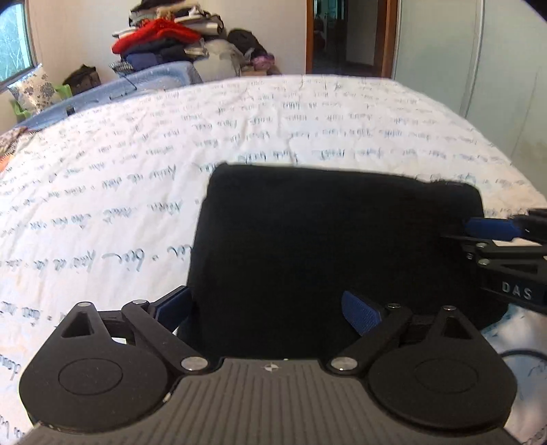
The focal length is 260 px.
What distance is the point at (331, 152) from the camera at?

0.310 m

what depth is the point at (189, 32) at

1.541 m

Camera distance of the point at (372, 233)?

0.204 m

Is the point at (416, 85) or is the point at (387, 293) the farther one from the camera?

The point at (416, 85)

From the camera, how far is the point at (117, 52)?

1.492 m

